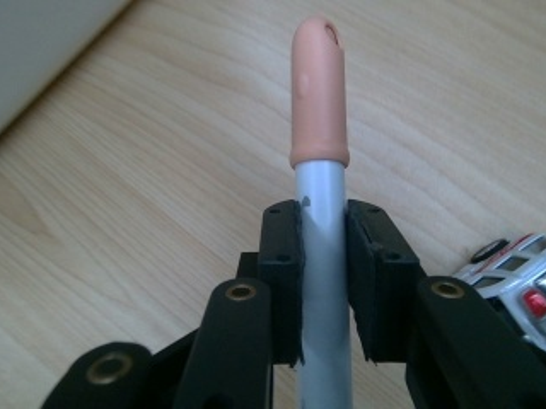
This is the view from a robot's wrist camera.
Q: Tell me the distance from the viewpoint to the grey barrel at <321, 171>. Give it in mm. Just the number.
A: 100
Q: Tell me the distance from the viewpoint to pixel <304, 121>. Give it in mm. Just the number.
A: 106
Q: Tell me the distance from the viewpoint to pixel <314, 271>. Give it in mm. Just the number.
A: 93
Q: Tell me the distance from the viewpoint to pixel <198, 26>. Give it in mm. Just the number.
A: 191
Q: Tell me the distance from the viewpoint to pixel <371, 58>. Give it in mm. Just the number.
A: 183
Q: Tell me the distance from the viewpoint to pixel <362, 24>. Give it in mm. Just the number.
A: 188
